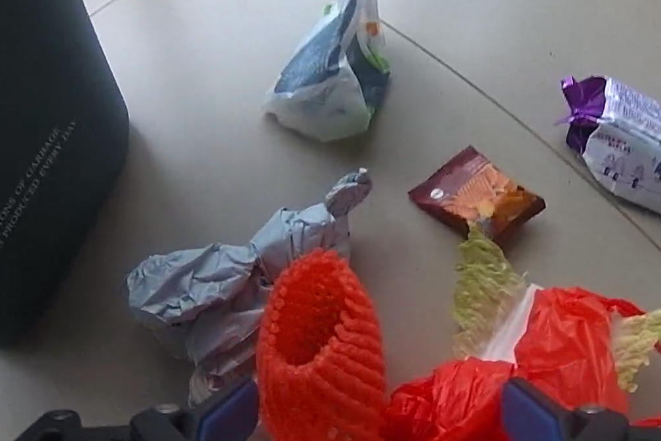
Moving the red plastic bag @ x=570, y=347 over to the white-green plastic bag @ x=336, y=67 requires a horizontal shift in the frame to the left.
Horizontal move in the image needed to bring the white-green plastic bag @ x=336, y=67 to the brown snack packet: right.
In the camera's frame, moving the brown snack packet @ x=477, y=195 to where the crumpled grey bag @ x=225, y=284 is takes 4.8 in to the left, 1.9 in down and 2.5 in back.
